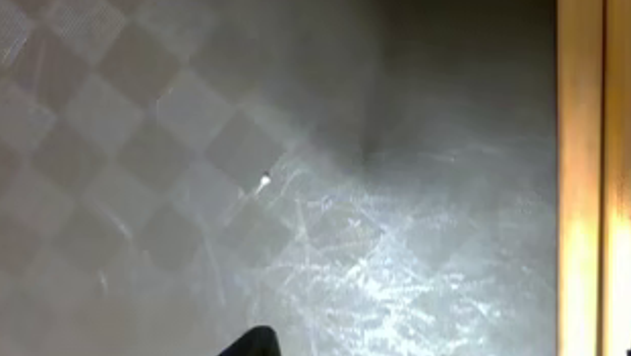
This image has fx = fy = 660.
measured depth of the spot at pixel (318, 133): 5.0 in
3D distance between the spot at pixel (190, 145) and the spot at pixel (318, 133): 1.0 in
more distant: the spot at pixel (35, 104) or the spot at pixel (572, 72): The spot at pixel (35, 104)
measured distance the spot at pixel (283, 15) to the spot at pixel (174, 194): 1.7 in
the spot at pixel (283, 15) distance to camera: 4.7 in
